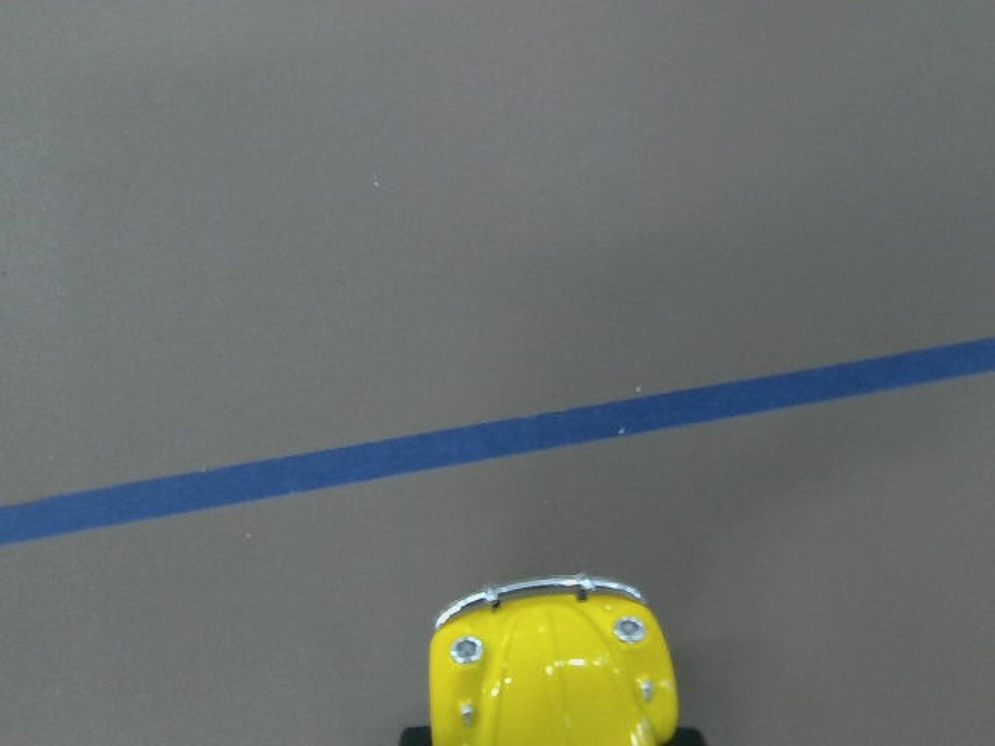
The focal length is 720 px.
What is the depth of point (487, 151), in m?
0.220
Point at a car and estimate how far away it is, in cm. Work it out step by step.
Location: (540, 661)
Edges: (429, 660), (670, 660)
Span in the image = 670 - 429 = 241 px
Actual span ≈ 4.6 cm
Depth = focal length · actual span / span in the image = 720 · 4.6 / 241 = 13.7 cm
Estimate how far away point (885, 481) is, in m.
0.213
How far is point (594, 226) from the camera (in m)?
0.219
